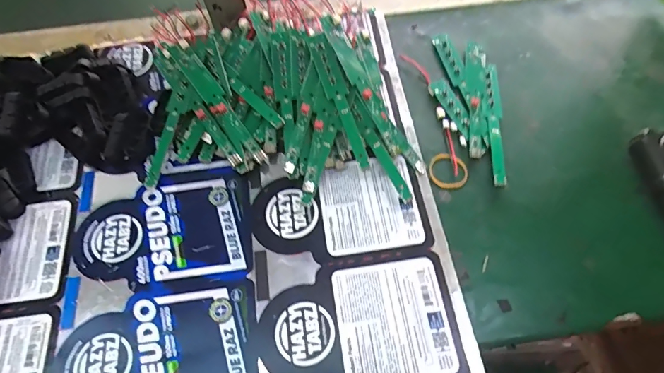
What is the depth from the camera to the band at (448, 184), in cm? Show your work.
Opposite edges: (427, 171), (468, 171)
Actual span across the line of sight ≈ 3.6 cm
Span in pixels = 468 - 427 = 41 px
Focal length ≈ 410 px
Distance = focal length · actual span / span in pixels = 410 · 3.6 / 41 = 36.0 cm
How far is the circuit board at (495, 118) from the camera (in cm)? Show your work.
Opposite edges: (490, 63), (499, 187)
Actual span across the line of sight ≈ 11.5 cm
Span in pixels = √((499 - 490)² + (187 - 63)²) = 124 px
Distance = focal length · actual span / span in pixels = 410 · 11.5 / 124 = 38.0 cm
